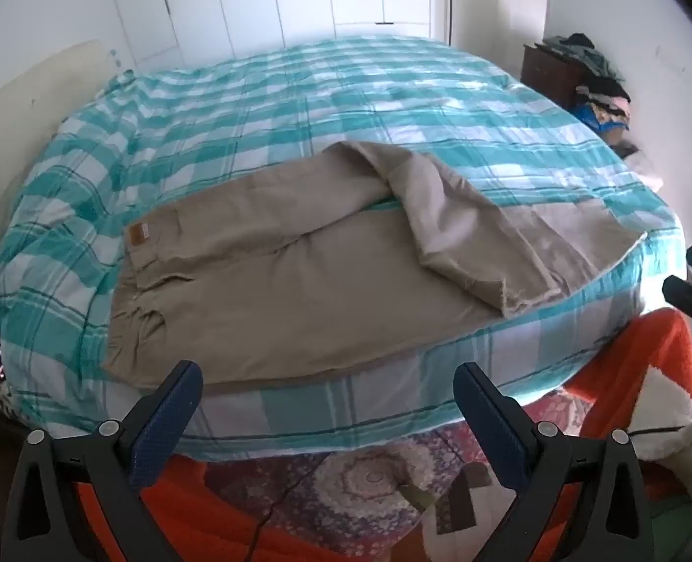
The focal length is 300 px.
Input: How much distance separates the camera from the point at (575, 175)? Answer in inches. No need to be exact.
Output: 20
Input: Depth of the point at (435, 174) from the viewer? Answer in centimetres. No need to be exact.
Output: 45
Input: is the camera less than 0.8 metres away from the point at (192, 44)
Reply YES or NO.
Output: NO
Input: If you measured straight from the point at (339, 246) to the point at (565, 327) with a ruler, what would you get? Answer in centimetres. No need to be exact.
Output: 34
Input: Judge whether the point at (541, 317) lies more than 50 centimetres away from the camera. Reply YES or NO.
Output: NO
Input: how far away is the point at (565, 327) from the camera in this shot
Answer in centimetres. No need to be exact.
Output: 33
